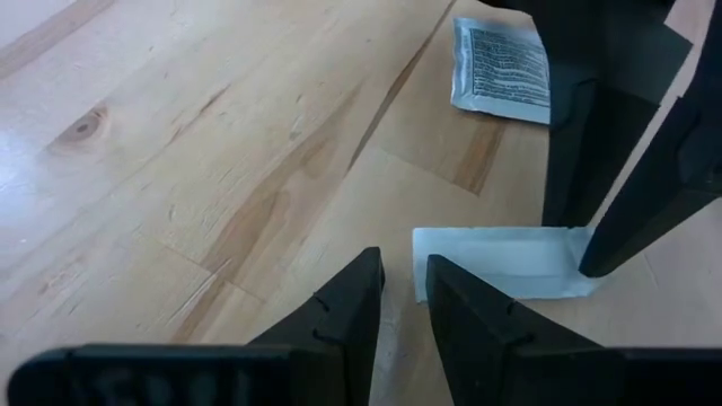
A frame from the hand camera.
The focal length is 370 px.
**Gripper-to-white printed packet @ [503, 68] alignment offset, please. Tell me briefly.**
Jog 47 millimeters to the right and 58 millimeters up.

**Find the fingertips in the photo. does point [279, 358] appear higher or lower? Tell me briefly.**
In the photo, point [279, 358] appears lower than the fingertips.

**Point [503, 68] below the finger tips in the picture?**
No.

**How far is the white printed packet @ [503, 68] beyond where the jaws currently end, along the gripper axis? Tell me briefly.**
65 millimeters more.

